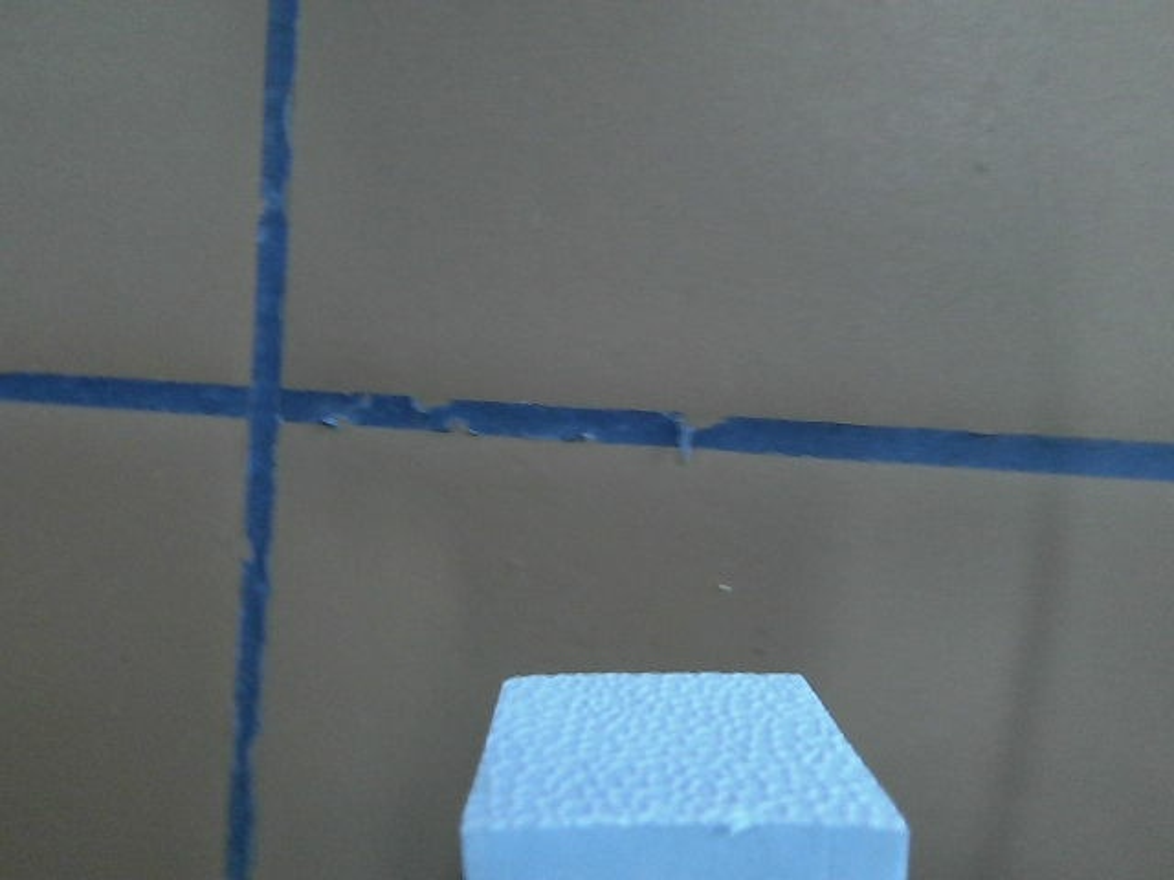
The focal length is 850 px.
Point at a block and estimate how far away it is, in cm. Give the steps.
Location: (613, 774)
Edge pixels: (476, 776), (872, 776)
Size in pixels = 872 − 476 = 396 px
Actual size ≈ 4.7 cm
Depth = focal length × actual size / size in pixels = 850 × 4.7 / 396 = 10.1 cm
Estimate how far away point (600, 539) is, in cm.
24.2
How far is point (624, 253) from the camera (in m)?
0.241
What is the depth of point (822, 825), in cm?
9.2
